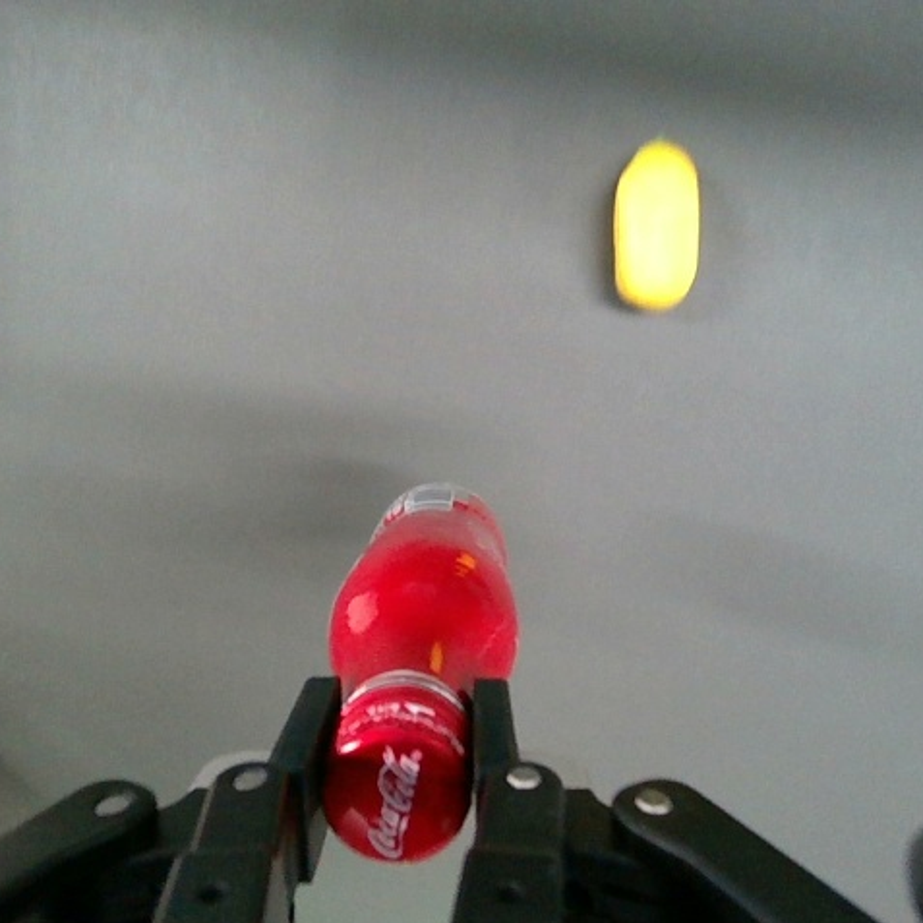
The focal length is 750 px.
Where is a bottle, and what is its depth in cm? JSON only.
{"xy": [422, 618], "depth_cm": 16.4}
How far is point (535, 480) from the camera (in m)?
0.475
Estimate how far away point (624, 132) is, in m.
0.420
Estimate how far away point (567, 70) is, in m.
0.416
